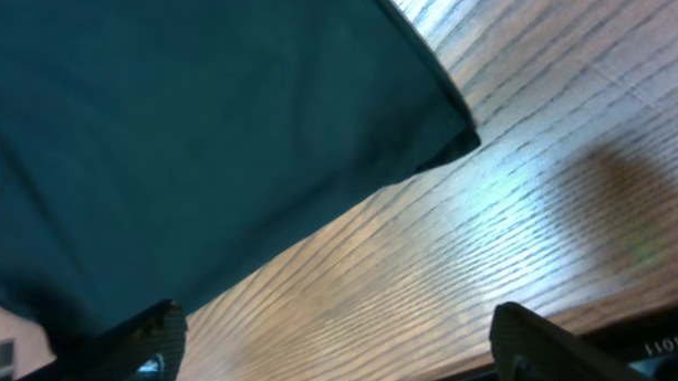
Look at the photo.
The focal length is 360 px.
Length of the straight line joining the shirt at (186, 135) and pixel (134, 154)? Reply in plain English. The segment joining the shirt at (186, 135) and pixel (134, 154) has a length of 5.4 cm.
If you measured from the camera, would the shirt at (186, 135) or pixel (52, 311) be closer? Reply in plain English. Of the shirt at (186, 135) and pixel (52, 311), the lower depth value goes to the shirt at (186, 135).
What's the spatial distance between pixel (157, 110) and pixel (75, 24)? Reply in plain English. The 3D distance between pixel (157, 110) and pixel (75, 24) comes to 6.9 cm.
